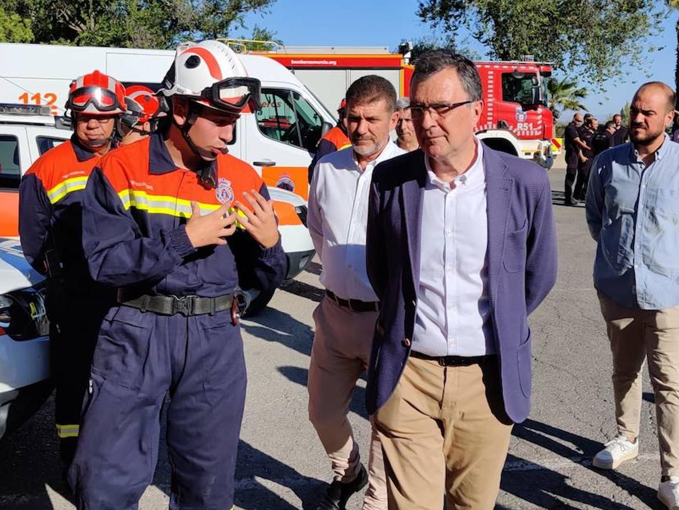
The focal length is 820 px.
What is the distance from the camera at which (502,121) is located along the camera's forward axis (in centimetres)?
1869

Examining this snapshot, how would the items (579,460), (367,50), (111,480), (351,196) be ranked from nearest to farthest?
(111,480)
(351,196)
(579,460)
(367,50)

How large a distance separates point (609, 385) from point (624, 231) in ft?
6.47

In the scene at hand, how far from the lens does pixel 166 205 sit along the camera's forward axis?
8.90 ft

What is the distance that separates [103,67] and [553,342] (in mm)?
7402

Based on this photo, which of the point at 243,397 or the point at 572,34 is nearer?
the point at 243,397

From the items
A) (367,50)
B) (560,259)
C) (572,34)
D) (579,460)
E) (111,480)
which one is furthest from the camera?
(572,34)

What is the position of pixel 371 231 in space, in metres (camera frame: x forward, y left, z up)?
(2.81, -0.11, 0.08)

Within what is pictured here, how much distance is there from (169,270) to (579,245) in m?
9.65

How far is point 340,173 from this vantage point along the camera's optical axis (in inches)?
142

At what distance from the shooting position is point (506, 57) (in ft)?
98.0

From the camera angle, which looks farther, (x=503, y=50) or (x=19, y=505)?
(x=503, y=50)

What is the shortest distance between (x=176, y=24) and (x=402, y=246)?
33.1 m

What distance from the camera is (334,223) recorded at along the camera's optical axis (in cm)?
356

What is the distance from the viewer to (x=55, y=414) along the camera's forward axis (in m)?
4.15

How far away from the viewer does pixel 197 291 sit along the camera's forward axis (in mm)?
2742

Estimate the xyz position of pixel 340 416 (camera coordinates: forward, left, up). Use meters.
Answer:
(3.65, -0.01, -0.72)

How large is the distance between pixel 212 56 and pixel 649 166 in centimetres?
232

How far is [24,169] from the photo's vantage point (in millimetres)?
6741

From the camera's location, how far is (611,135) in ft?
50.6

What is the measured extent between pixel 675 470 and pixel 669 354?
549mm

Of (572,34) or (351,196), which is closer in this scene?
(351,196)

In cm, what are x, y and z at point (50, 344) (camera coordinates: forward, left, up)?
(387, 134, -41)
